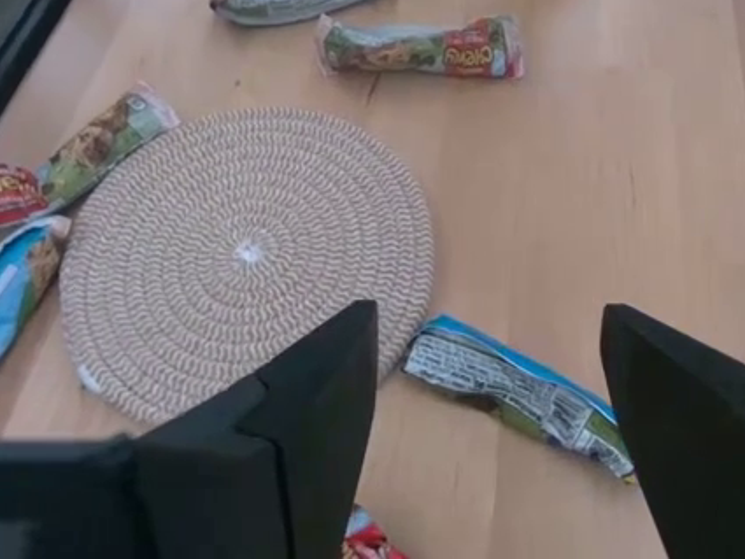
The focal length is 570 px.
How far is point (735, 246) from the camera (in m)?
0.32
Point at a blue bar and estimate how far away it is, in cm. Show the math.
Position in the image: (517, 388)
Opposite edges: (515, 426), (546, 365)
Size in the image = sqrt((546 - 515)^2 + (426 - 365)^2) = 68 px
True size ≈ 3.3 cm
Distance = focal length * true size / size in the image = 570 * 3.3 / 68 = 27.7 cm
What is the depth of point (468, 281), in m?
0.31
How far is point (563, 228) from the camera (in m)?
0.32
